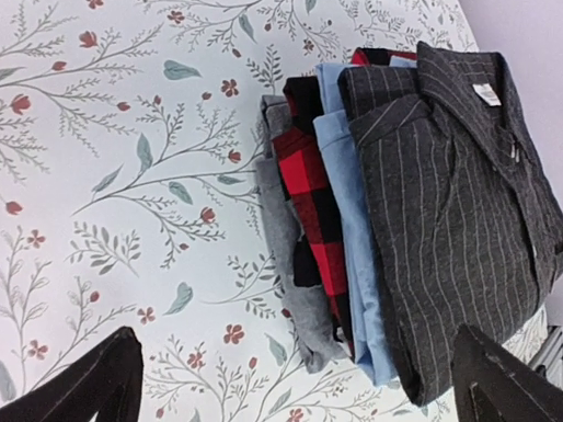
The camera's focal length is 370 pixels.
Taken left-right from the claw, the light blue shirt located at (x=335, y=140) is located 23 mm right.
Measured from the camera, the light blue shirt located at (x=335, y=140) is 231 mm away.
